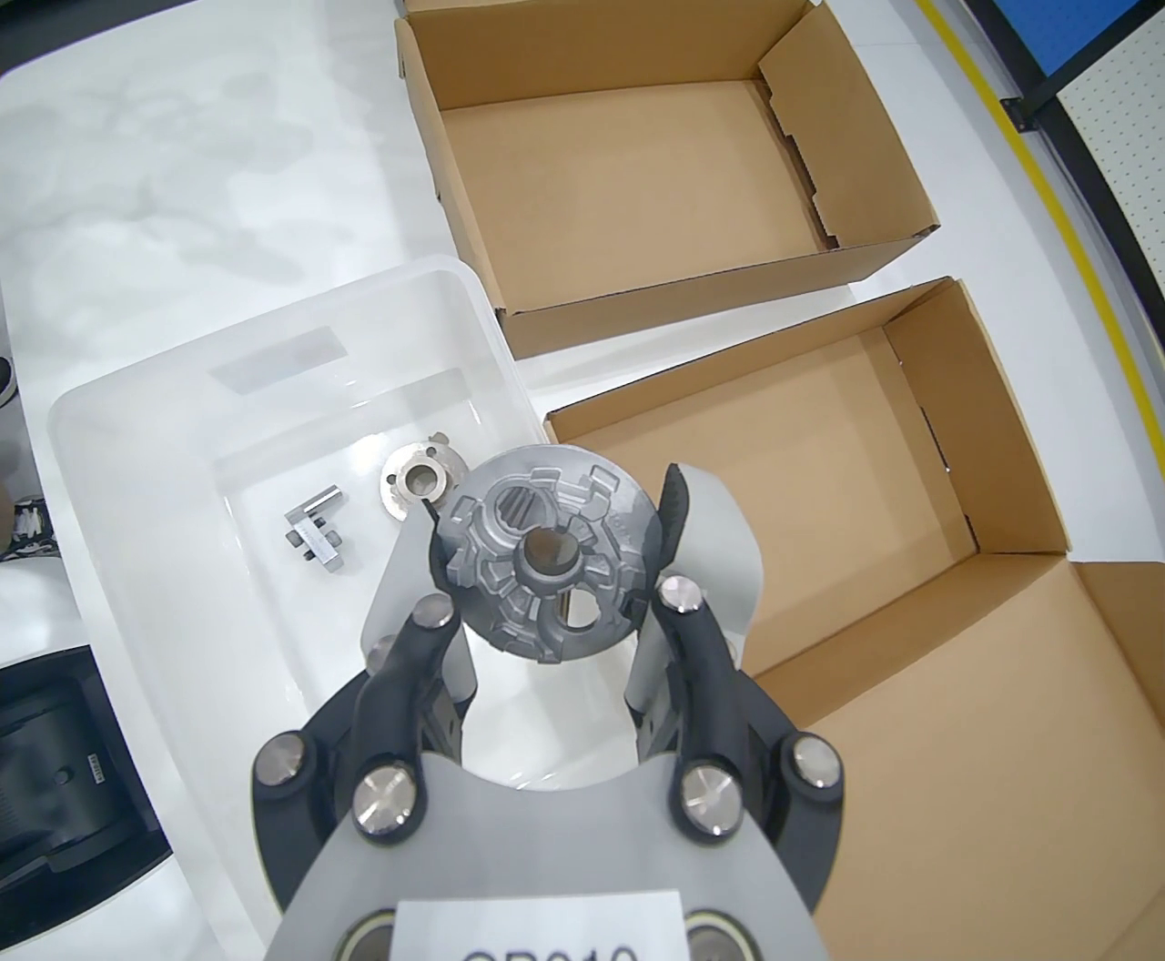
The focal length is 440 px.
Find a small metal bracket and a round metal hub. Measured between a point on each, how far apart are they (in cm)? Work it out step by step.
Small metal bracket: pixel (305, 519), depth ≈ 25.9 cm
Round metal hub: pixel (543, 525), depth ≈ 10.8 cm
Offset across the image ≈ 15.1 cm
Depth offset = 25.9 - 10.8 = 15.1 cm
Straight-line distance = √(offset across the image² + depth offset²) = √(15.1² + 15.1²) = 21.4 cm
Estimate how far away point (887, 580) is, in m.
0.31
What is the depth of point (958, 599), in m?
0.28
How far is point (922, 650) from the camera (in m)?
0.24
